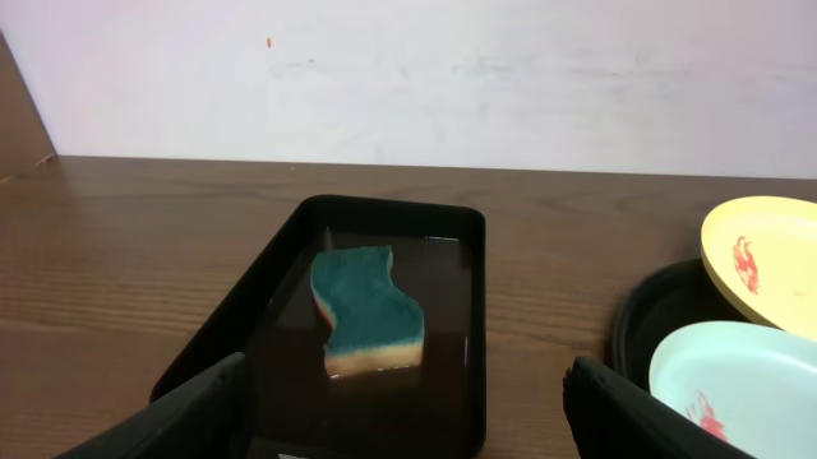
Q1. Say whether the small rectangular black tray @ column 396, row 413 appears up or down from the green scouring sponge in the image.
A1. Down

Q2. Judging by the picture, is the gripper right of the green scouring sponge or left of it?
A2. Right

